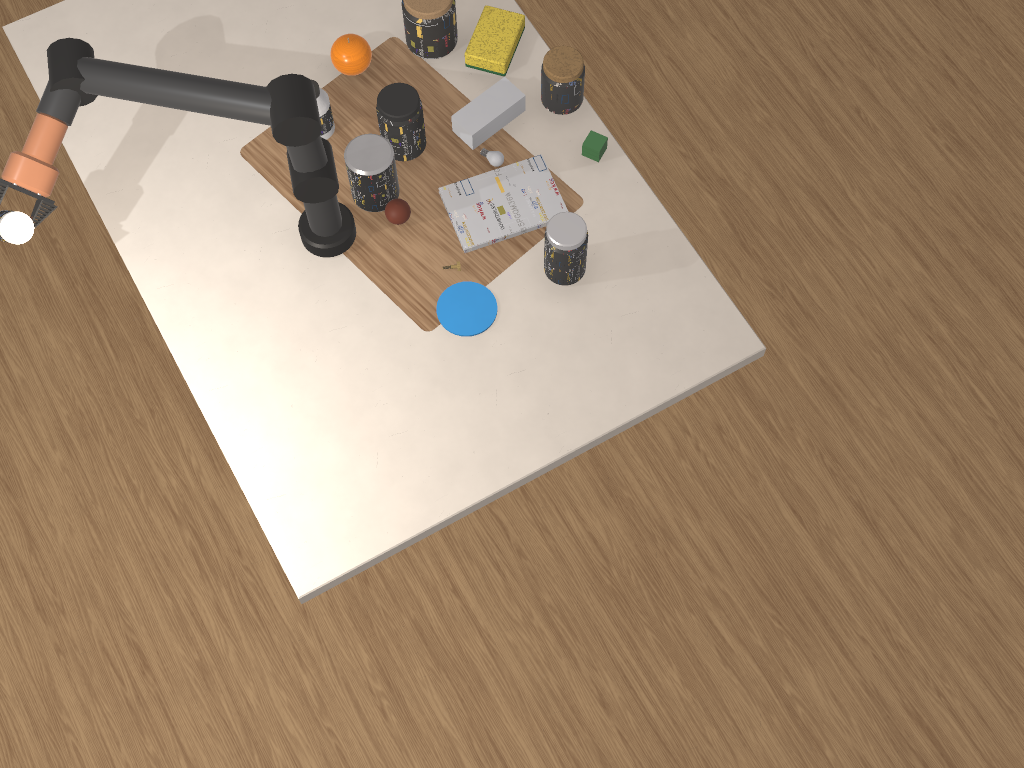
- depth at the block near (488,113): 2.17 m
- distance camera to the point at (475,132): 2.15 m
- depth of the point at (681,259): 2.10 m
